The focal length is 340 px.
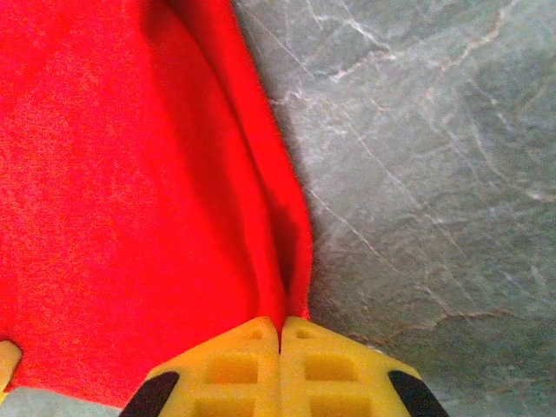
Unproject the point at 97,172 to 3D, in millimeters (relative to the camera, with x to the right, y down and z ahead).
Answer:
(-70, -13, 128)

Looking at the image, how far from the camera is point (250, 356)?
7.0 centimetres

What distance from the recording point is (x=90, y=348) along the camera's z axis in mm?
148

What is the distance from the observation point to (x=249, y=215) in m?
0.10

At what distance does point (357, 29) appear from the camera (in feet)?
0.25

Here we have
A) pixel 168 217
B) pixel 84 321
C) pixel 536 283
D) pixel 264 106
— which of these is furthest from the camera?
pixel 84 321

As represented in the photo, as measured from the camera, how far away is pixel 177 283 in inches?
4.60

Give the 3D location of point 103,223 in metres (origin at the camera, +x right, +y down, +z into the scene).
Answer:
(-0.072, 0.007, 0.137)

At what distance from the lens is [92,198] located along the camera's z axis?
137mm

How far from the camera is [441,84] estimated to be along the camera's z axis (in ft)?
0.23

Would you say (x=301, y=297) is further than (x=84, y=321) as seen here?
No

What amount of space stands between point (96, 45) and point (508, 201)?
0.12m

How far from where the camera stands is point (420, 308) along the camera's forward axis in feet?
0.27

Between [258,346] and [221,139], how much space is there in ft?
0.18

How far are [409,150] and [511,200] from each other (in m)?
0.02

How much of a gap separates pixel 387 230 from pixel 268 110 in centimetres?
4.3

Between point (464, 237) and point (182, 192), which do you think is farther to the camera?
point (182, 192)

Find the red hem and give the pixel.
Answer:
[291,278]
